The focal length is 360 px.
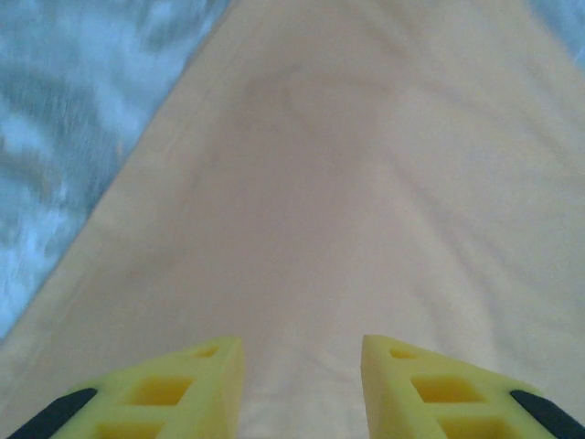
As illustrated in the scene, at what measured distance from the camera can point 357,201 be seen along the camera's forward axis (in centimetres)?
23.4

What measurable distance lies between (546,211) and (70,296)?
351 millimetres

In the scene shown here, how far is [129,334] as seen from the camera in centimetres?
18.4

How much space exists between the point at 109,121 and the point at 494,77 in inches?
10.93

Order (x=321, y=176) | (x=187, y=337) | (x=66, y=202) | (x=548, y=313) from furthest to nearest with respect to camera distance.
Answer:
(x=548, y=313) → (x=321, y=176) → (x=187, y=337) → (x=66, y=202)

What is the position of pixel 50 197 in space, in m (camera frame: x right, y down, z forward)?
(-0.119, -0.011, 0.172)

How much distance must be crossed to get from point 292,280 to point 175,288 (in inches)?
2.64

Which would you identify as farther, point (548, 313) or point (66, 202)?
point (548, 313)

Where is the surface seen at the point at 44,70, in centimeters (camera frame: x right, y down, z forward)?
(-12.2, -7.2, 17.1)

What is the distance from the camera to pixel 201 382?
0.067m

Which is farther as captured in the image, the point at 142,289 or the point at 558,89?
the point at 558,89

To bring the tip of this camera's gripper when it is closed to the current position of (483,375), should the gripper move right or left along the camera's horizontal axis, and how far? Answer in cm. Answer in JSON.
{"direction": "right", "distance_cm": 3.5}

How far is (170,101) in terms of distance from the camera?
192 millimetres

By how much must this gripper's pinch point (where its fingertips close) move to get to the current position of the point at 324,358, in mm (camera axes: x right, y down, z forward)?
(16, 52, 133)

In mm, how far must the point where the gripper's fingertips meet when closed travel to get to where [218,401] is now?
29

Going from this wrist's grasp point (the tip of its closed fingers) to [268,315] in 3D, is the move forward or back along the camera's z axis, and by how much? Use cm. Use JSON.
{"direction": "forward", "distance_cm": 11.9}

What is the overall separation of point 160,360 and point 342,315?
0.169 metres

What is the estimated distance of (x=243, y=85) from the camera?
207 millimetres

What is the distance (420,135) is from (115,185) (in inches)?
7.78

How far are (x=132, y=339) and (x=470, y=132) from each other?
0.267 meters

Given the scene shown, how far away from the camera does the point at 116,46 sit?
18.2 cm

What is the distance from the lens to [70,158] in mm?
175

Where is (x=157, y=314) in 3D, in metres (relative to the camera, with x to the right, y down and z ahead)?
(-0.074, 0.050, 0.190)

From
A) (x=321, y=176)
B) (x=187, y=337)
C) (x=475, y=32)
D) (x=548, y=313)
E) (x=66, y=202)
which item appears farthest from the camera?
(x=548, y=313)

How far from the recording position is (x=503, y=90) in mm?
284

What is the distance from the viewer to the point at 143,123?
0.187 meters

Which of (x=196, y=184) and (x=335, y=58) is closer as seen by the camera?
(x=196, y=184)
